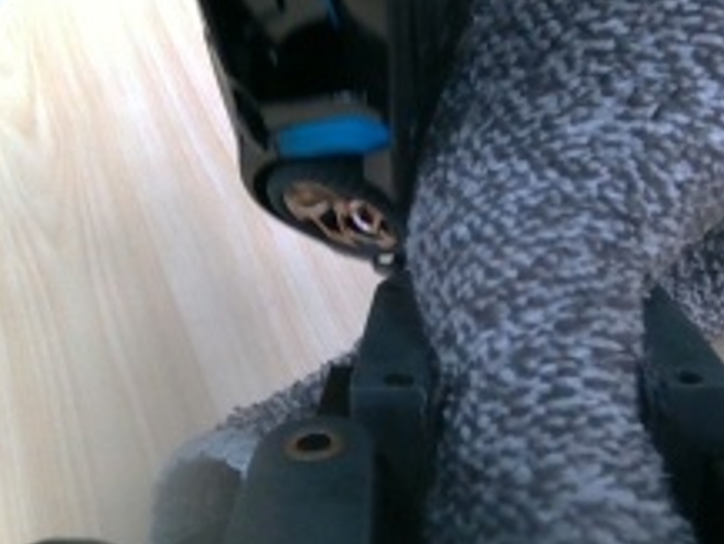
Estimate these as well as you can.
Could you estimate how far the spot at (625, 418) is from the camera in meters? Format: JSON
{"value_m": 0.069}
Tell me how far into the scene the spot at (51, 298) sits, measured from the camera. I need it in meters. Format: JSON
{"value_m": 0.277}
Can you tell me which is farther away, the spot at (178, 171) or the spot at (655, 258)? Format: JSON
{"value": "spot at (178, 171)"}
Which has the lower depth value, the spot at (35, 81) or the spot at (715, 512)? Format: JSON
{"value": "spot at (715, 512)"}
